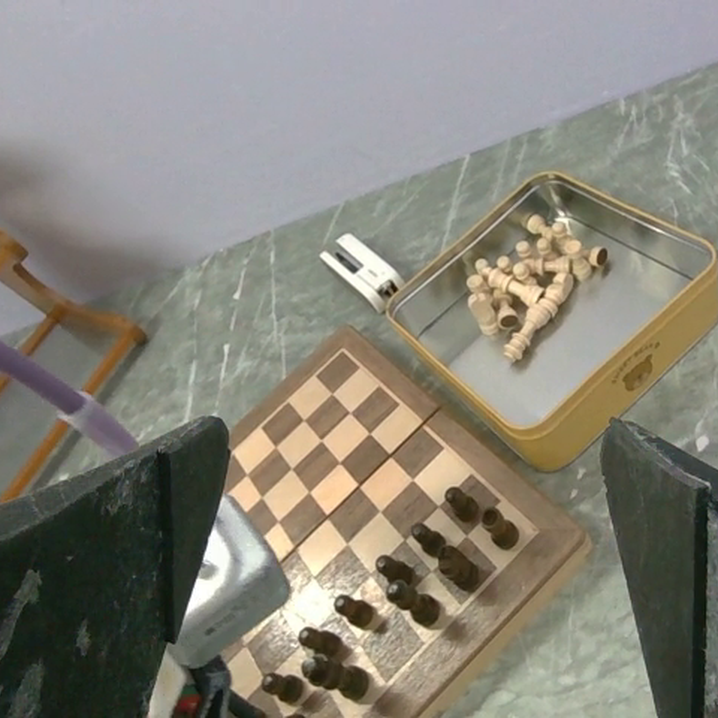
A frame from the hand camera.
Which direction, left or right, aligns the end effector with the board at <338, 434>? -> left
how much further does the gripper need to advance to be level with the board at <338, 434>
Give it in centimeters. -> 19
